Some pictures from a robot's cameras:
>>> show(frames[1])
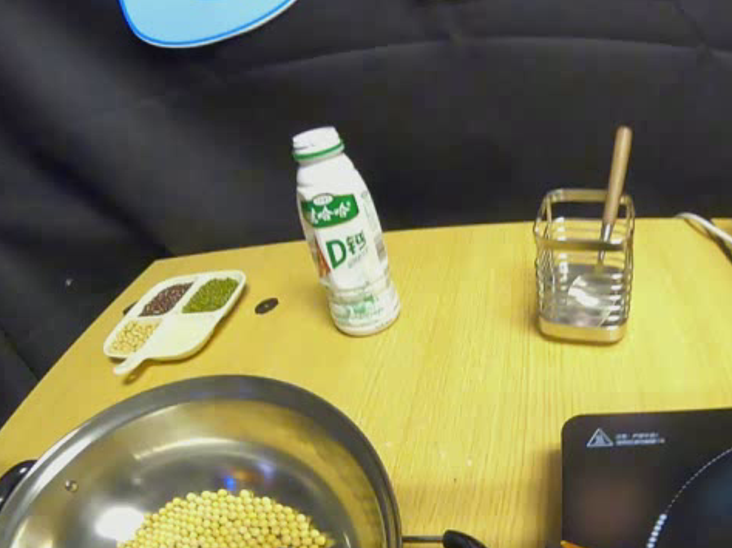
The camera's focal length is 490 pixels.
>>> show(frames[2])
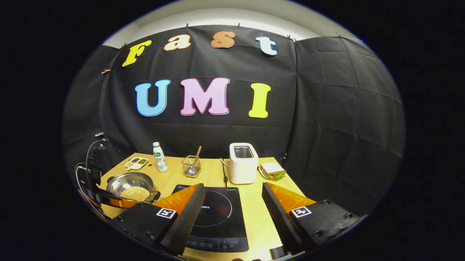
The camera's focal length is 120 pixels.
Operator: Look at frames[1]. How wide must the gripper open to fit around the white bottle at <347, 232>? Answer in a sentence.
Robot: It's about 66 mm across.
